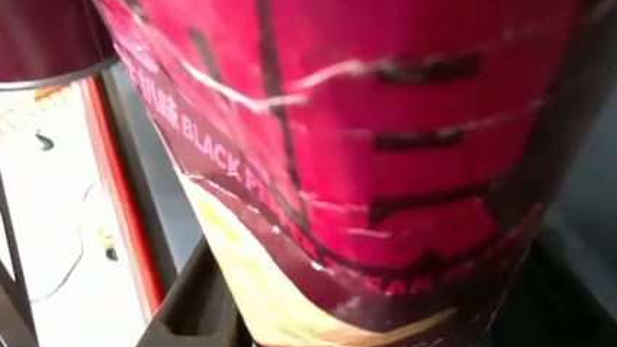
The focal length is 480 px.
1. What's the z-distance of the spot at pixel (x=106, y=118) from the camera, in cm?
23.5 centimeters, roughly.
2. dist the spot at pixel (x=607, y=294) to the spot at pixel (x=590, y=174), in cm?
roughly 5.3 centimeters
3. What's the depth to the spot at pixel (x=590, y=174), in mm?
Maybe 190 millimeters.
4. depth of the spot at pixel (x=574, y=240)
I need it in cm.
Roughly 17.3 centimeters.
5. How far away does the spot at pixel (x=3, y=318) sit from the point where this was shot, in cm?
Roughly 32.8 centimeters from the viewpoint.
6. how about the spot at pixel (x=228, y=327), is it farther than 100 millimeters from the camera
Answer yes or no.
no
